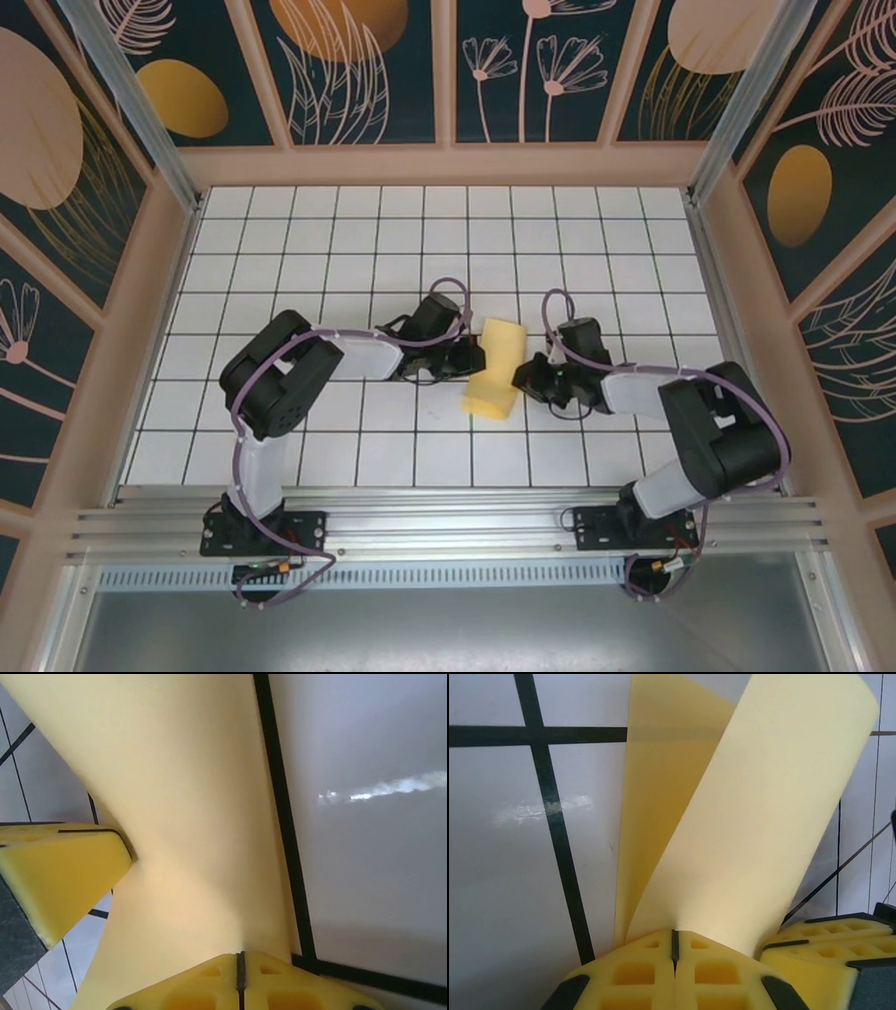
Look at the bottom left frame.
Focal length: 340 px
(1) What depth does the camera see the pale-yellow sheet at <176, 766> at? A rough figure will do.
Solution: 9 cm.
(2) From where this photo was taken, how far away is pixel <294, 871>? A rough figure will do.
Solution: 8 cm.
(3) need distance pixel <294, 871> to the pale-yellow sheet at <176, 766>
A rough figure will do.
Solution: 4 cm.
